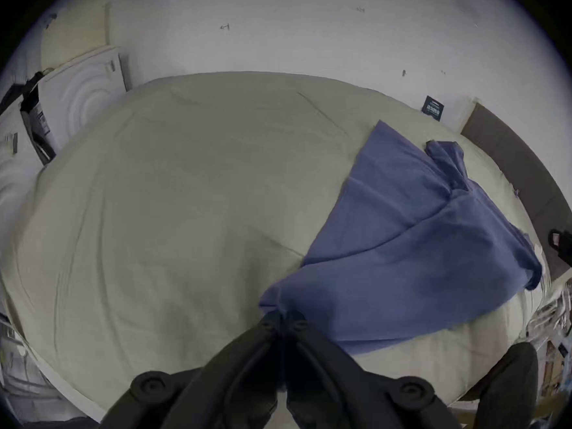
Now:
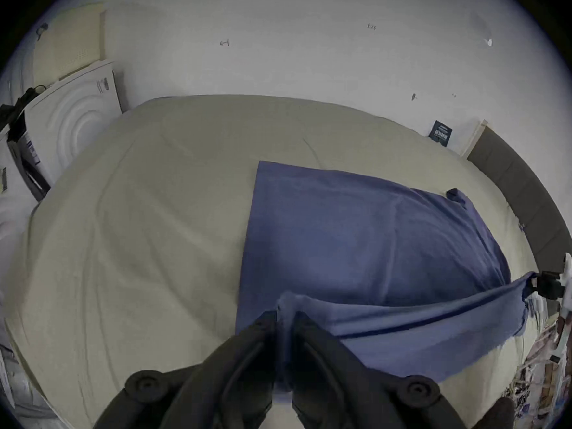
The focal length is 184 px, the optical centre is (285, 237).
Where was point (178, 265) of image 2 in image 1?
[190, 151]
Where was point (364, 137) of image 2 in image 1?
[355, 97]
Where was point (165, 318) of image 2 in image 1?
[171, 185]
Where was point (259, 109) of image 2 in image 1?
[258, 78]
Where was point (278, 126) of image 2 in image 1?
[276, 86]
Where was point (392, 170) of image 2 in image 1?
[379, 117]
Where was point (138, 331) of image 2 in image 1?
[140, 200]
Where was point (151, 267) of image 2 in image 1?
[164, 157]
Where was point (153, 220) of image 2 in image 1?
[168, 133]
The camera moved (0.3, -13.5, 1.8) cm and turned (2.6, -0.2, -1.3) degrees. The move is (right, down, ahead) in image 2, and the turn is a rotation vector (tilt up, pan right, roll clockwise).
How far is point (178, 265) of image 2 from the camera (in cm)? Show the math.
Match in image 1: (190, 151)
Lens distortion: too large to triangulate
Depth by eye ≈ 18.8 cm
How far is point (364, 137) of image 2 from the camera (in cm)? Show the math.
Match in image 1: (355, 97)
Lens distortion: too large to triangulate
Depth by eye ≈ 46.7 cm
